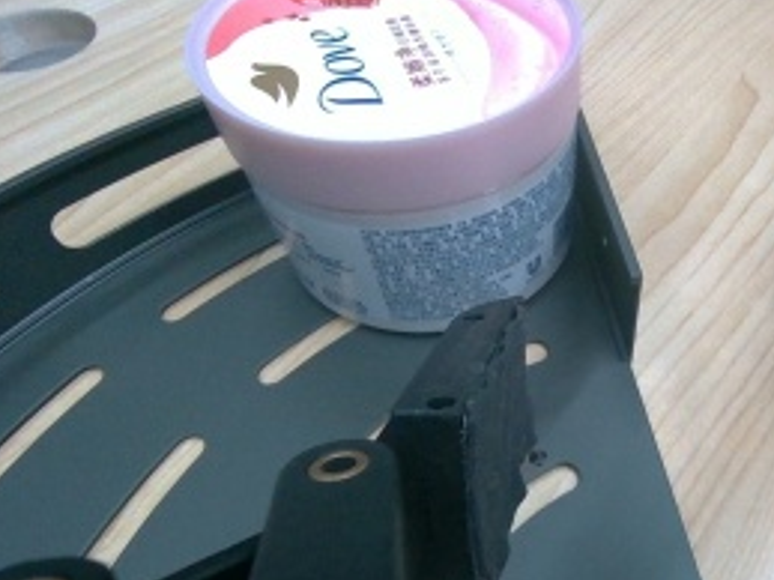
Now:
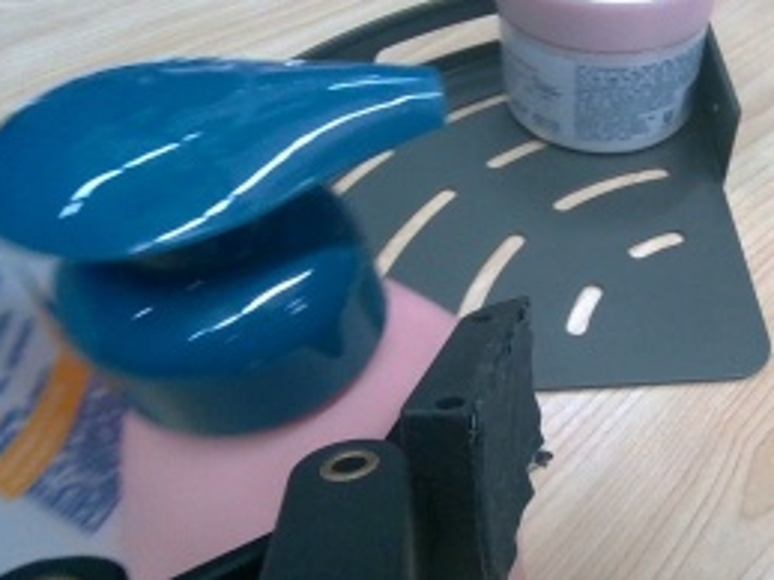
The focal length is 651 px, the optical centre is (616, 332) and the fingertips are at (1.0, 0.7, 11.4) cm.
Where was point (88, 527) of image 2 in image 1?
out of view
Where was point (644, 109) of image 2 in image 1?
[491, 269]
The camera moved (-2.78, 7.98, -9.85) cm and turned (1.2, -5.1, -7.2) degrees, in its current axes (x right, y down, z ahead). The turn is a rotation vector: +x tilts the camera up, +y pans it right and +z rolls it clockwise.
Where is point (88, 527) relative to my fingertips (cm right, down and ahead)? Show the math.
In image 1: out of view, so can't triangulate
Depth ≈ 10.1 cm
Right of the camera = (x - centre x) · depth / focal length = (88 - 616) · 10.1 / 651 = -8.2 cm
Down from the camera = (y - centre y) · depth / focal length = (527 - 332) · 10.1 / 651 = 3.0 cm
From the fingertips = (right, down, depth) - fingertips = (-8.2, 3.0, 10.1) - (1.0, 0.7, 11.4) = (-9.2, 2.3, -1.3) cm
Between the fingers? no
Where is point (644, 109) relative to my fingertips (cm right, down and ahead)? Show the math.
In image 1: (491, 269)
Lens distortion: small
With the camera's turn undone = (491, 269) rotated by (-1.2, 5.1, 7.2) degrees = (558, 272)
Shift in y = 272 - 109 = 163 px
Pixels from centre = 272 - 332 = -60 px
Depth = (focal length · move down - pixels from centre · move ahead) / shift = (651 · 7.98 - (-60) · (-9.85)) / 163 = (5194.98 - 591) / 163 = 4603.98 / 163 = 28.2 cm
Right of the camera = (x - centre x) · depth / focal length = (644 - 616) · 28.2 / 651 = 1.2 cm
Down from the camera = (y - centre y) · depth / focal length = (109 - 332) · 28.2 / 651 = -9.7 cm
From the fingertips = (right, down, depth) - fingertips = (1.2, -9.7, 28.2) - (1.0, 0.7, 11.4) = (0.2, -10.4, 16.8) cm
Between the fingers? no
